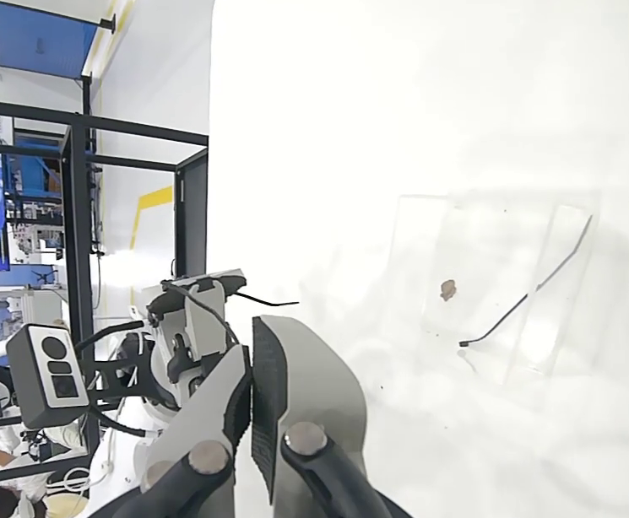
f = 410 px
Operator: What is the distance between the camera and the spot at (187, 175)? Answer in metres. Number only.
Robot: 1.091
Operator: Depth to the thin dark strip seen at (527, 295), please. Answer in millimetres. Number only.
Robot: 243
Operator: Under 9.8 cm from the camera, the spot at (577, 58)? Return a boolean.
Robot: false
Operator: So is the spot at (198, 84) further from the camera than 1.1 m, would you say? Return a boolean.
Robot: true
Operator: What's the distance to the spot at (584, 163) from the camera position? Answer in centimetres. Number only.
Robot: 22.4
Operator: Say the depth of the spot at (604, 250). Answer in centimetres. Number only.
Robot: 21.5
